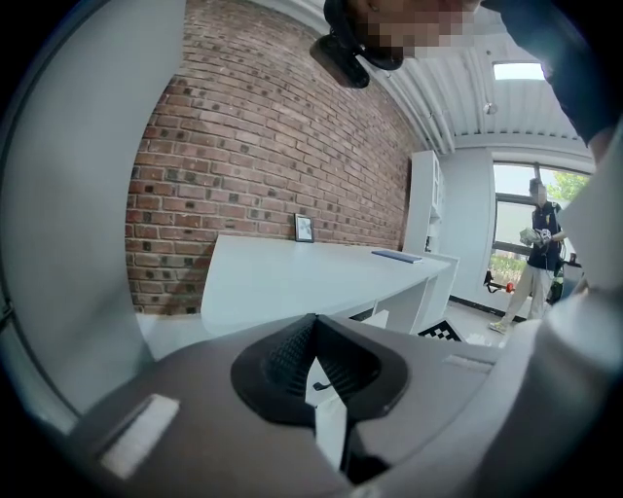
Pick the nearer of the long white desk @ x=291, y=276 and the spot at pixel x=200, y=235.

It looks like the long white desk @ x=291, y=276 is nearer.

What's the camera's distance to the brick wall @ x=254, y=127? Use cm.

54.5 centimeters, roughly.

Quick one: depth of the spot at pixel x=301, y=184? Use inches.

I'd say 29.2 inches.

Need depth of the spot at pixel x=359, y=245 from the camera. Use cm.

That's 111.6 centimeters.

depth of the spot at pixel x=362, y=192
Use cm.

About 103.5 centimeters from the camera.

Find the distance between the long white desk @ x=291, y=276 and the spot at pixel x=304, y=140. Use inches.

Looks like 30.5 inches.

